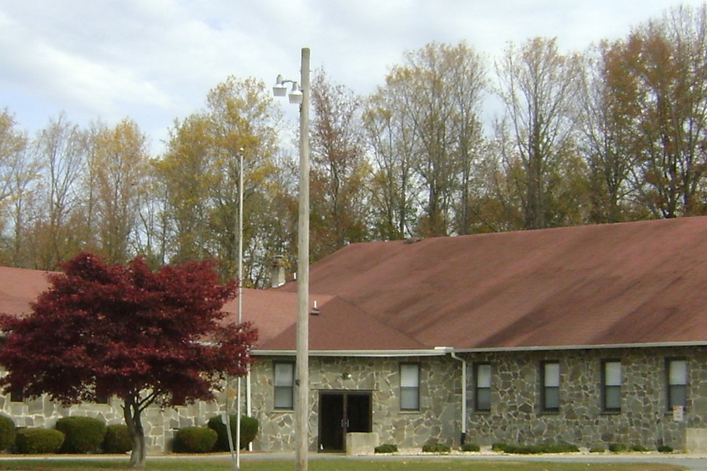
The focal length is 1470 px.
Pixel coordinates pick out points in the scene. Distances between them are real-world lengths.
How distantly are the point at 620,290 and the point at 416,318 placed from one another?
6173mm

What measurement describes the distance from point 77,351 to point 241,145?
32.0m

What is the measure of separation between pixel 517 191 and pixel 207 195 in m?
13.2

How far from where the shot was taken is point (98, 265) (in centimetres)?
2893

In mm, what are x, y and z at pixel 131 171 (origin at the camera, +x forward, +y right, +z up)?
(62442, -9445, 2706)

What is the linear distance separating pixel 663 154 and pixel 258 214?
54.0ft

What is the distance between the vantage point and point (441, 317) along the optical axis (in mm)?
43596

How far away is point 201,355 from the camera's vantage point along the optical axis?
2896 cm

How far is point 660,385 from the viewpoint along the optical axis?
38.4m

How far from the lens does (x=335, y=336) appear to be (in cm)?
4191

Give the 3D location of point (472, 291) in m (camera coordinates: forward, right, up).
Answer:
(45.27, 3.66, -1.72)

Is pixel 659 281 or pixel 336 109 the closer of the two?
pixel 659 281

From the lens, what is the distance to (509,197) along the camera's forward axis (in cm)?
6275

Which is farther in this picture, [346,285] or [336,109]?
[336,109]

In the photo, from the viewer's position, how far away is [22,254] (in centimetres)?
6100

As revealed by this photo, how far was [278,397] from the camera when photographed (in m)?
41.5

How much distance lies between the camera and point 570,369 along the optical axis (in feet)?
131

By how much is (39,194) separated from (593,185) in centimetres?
2353

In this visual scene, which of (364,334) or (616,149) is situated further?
(616,149)

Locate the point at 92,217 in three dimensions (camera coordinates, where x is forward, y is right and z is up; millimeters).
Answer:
(61496, -10972, 749)

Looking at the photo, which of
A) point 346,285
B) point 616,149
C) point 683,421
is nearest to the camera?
point 683,421

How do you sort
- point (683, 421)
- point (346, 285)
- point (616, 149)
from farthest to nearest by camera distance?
point (616, 149) → point (346, 285) → point (683, 421)

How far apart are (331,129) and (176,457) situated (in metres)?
29.1
